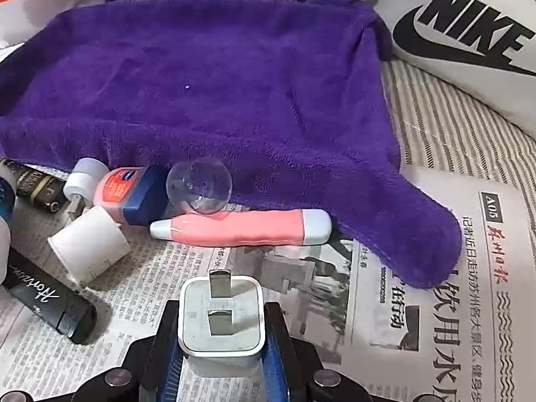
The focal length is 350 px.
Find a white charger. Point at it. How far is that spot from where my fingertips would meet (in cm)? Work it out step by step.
Where the fingertips would meet: pixel (225, 318), depth ≈ 12.9 cm
White charger: pixel (220, 309), depth ≈ 10.5 cm
Forward = object depth - fingertip depth = 10.5 - 12.9 = -2.4 cm
Right of the fingertips ≈ -0.2 cm
Down from the fingertips ≈ -1.0 cm
Distance = √(forward² + right² + down²) = √((-2.4)² + (-0.2)² + (-1.0)²) = 2.6 cm
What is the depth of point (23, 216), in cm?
19.6
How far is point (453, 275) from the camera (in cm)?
14.7
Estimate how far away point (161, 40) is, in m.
0.30
